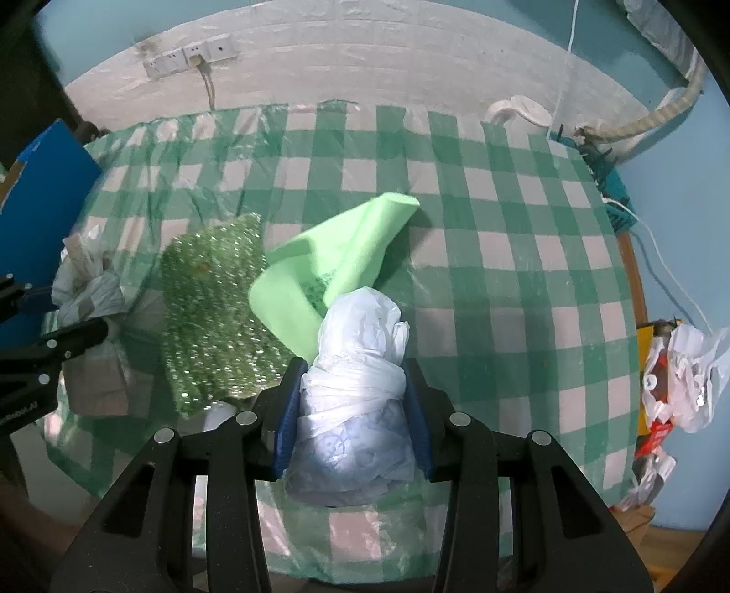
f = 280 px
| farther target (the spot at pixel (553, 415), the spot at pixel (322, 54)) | the spot at pixel (322, 54) |
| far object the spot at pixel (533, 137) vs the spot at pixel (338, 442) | the spot at pixel (533, 137) |
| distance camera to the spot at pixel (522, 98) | 47.4 centimetres |
